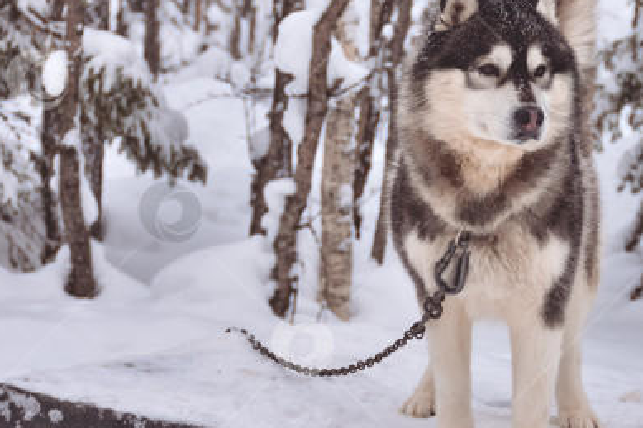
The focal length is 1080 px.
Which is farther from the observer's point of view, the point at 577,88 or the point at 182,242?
the point at 182,242

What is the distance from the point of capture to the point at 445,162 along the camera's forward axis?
2593 mm

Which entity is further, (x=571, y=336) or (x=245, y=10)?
(x=245, y=10)

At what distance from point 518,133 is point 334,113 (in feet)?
15.3

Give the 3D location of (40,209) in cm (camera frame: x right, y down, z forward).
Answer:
(-250, -4, 982)

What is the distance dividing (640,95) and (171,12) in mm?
14332

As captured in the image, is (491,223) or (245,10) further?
(245,10)

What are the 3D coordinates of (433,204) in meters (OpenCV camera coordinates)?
(0.27, -0.02, 2.61)

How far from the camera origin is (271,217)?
23.4 feet

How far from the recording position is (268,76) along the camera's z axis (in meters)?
12.3

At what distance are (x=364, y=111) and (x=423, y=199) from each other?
648 cm

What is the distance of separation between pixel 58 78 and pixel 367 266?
287cm

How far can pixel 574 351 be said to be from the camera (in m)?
3.07

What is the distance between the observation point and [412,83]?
2700 millimetres

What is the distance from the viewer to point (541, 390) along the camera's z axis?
8.07 feet

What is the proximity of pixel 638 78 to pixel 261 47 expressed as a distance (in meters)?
9.66

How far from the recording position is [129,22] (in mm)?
20863

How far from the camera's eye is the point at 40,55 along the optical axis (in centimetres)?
849

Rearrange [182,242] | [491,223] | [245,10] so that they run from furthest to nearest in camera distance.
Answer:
[245,10]
[182,242]
[491,223]

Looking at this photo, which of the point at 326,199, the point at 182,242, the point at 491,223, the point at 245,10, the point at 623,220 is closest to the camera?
the point at 491,223

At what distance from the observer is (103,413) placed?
2.80 m

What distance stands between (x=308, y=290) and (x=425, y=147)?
17.8ft

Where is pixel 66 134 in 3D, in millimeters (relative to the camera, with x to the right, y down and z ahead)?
(-1701, -530, 7385)
